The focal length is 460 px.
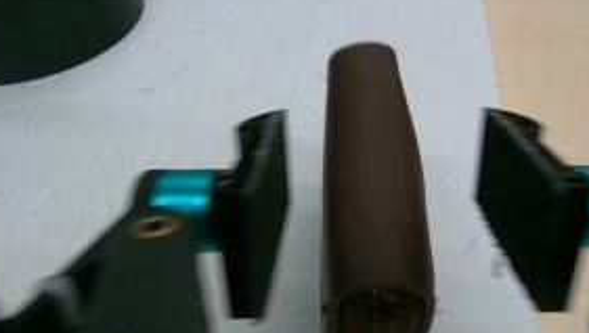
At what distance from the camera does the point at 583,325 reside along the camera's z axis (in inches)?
6.61

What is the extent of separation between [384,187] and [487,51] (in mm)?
210

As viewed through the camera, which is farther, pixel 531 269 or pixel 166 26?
pixel 166 26

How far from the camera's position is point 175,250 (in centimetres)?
7.1

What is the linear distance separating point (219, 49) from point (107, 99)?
76mm

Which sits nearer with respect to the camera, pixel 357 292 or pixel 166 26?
pixel 357 292

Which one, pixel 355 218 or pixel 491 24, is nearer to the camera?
pixel 355 218

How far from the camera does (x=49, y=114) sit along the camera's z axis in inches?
10.91

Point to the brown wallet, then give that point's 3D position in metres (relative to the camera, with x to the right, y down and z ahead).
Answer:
(374, 225), at (0.020, 0.014, 0.109)

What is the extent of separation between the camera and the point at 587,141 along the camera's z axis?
0.222m

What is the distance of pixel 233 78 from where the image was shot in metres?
0.286

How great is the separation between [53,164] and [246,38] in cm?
14.2

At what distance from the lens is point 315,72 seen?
0.930ft

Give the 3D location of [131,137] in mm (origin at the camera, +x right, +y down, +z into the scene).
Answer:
(-87, -16, 258)

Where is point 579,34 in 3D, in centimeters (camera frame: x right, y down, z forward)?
(19.3, -9.0, 28.8)

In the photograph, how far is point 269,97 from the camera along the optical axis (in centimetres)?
27.1

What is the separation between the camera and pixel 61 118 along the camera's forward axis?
0.273 metres

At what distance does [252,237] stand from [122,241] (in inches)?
0.89
